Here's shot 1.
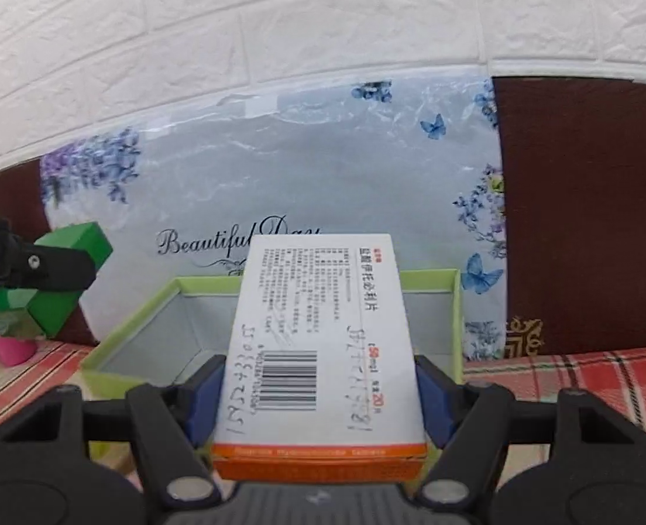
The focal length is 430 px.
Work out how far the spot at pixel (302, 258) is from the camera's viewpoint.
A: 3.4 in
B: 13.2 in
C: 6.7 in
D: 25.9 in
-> C
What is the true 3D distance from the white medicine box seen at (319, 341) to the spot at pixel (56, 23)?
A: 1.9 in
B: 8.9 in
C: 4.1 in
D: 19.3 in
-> D
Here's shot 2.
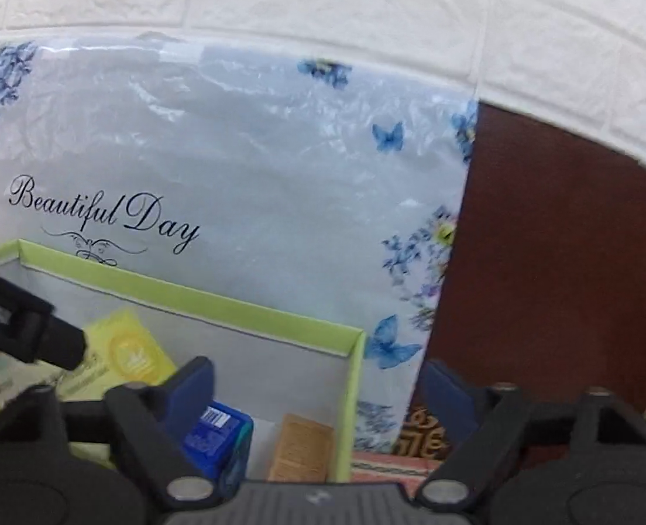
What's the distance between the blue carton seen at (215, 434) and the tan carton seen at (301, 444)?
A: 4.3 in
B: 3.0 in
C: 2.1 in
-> C
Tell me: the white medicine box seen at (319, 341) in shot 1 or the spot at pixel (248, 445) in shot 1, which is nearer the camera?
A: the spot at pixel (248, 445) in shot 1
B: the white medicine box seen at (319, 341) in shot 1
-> A
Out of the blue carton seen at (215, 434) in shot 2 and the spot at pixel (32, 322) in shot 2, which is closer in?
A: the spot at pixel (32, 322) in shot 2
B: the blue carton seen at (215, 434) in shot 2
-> A
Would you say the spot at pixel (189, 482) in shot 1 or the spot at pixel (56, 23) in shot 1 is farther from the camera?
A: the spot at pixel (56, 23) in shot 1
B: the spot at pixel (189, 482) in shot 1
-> A
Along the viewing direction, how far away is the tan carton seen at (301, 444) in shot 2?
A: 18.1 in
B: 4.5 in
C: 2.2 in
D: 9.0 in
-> D
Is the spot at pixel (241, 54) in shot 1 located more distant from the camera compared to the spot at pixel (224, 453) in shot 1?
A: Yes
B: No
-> A
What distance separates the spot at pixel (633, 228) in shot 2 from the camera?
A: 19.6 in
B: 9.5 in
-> B
